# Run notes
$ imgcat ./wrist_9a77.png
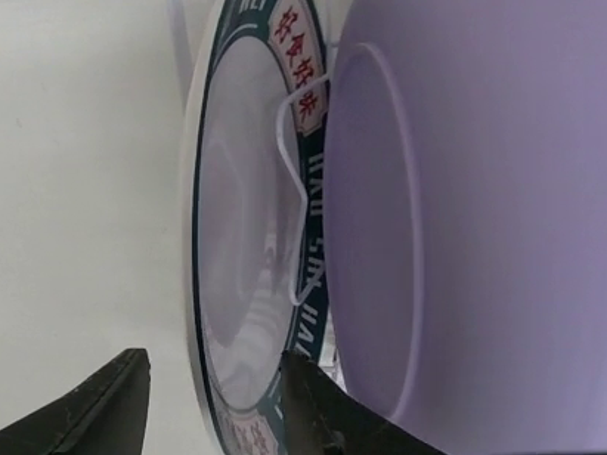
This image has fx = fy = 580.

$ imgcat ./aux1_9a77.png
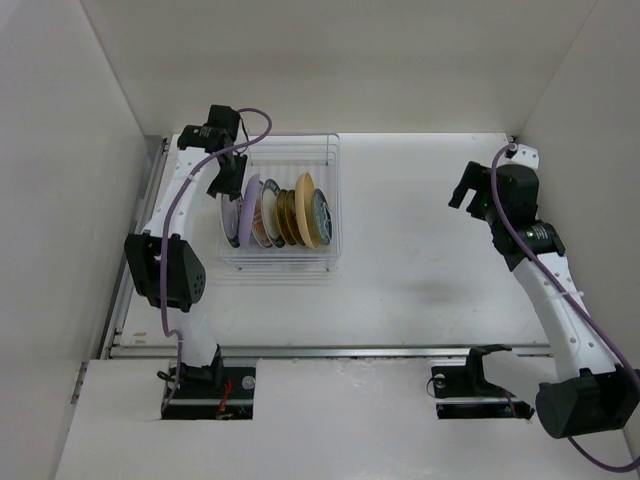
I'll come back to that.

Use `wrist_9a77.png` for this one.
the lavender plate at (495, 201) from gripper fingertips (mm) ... 77
